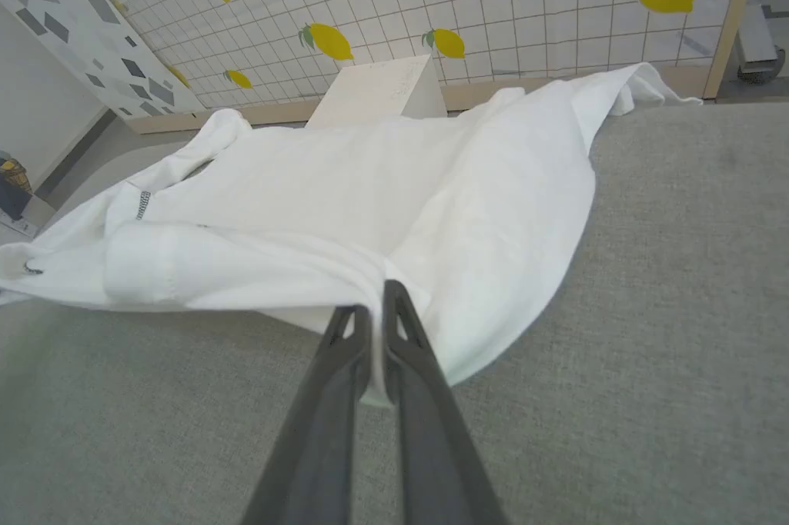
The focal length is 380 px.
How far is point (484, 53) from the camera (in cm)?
71.5
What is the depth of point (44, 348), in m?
0.32
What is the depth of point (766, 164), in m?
0.18
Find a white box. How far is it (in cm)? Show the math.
Pixel: (381, 91)
Edge pixels: (324, 96), (439, 85)
Apparent size = √((439 - 324)² + (96 - 85)²) = 116 px
Actual size ≈ 25.1 cm
Depth = focal length × actual size / apparent size = 380 × 25.1 / 116 = 82.2 cm
